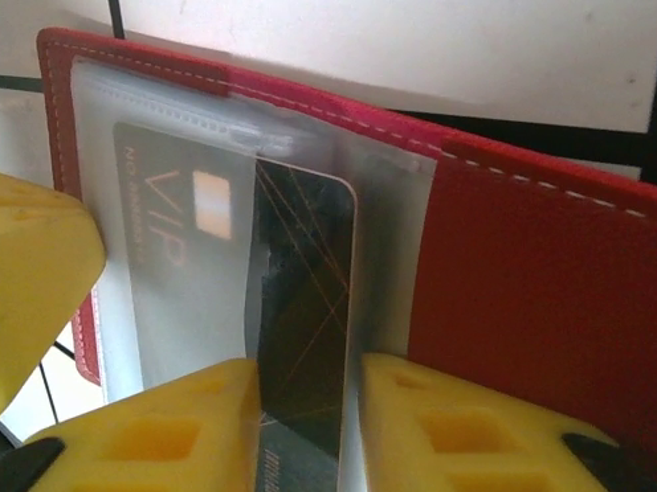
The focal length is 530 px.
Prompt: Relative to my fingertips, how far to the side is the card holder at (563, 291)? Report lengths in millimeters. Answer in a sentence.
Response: With respect to the gripper tips, the lateral displacement of the card holder at (563, 291) is 30mm to the right.

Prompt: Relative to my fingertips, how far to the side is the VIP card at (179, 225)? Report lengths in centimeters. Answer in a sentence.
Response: Seen from the wrist camera, the VIP card at (179, 225) is offset from the fingertips by 2.5cm to the left.

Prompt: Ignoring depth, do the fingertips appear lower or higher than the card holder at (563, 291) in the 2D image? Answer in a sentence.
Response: In the 2D image, the fingertips appear lower than the card holder at (563, 291).

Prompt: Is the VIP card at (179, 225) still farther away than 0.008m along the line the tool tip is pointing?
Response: Yes.

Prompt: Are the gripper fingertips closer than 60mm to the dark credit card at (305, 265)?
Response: Yes.

